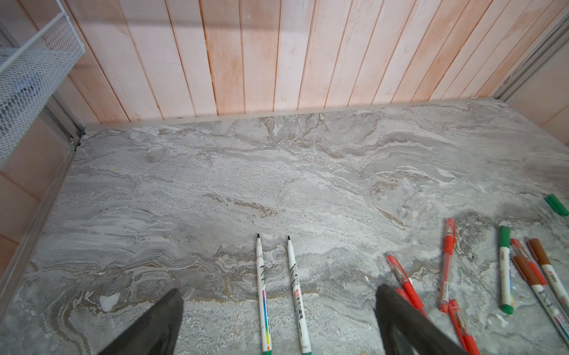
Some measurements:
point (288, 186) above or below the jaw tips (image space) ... above
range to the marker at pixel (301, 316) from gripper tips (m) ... 0.172
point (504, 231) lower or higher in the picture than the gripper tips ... higher
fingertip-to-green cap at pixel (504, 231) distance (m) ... 0.433
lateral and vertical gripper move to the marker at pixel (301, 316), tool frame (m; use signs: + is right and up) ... [0.026, -0.150]
